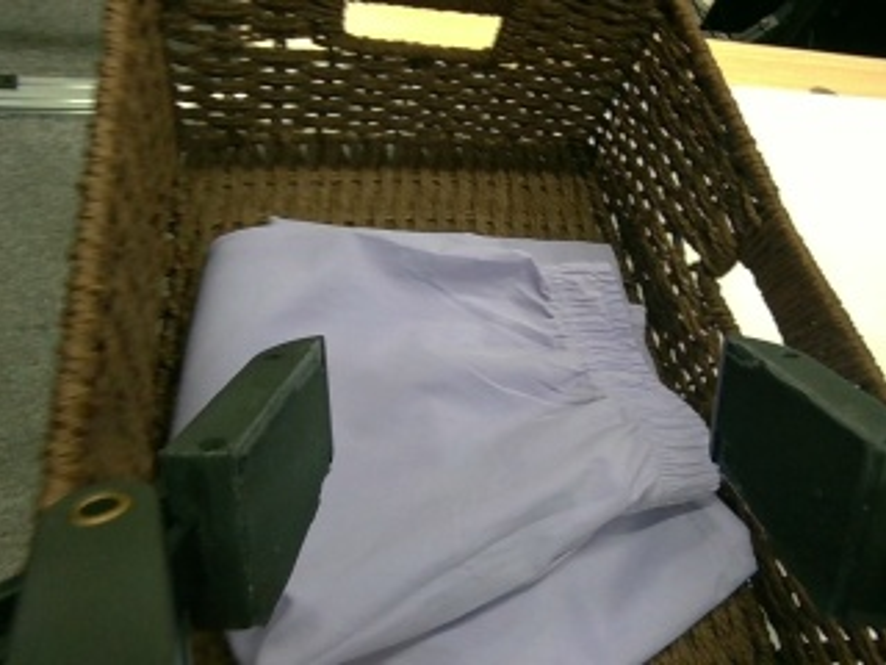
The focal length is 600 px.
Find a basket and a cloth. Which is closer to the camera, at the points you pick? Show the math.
Basket: pixel (560, 134), depth ≈ 38.8 cm
Cloth: pixel (513, 436), depth ≈ 25.1 cm
Compare the depths: 25.1 < 38.8
Closer: cloth
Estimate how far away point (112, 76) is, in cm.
18.3
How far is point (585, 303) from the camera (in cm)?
30.4
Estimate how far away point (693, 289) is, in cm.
30.0
